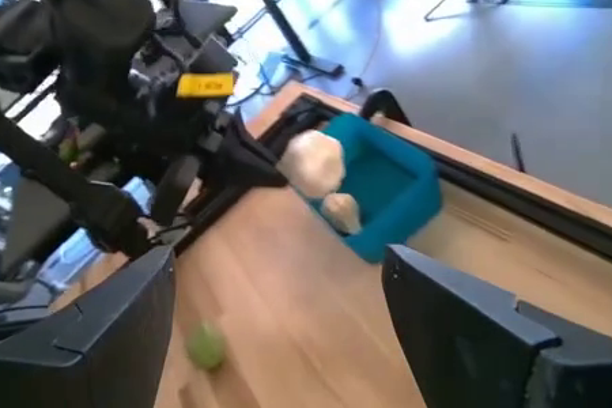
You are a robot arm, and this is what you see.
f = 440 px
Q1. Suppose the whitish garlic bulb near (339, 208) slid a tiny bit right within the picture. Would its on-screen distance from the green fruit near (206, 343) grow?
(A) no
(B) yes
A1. B

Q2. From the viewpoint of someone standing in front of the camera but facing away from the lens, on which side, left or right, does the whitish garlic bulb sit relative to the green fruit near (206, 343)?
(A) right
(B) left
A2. A

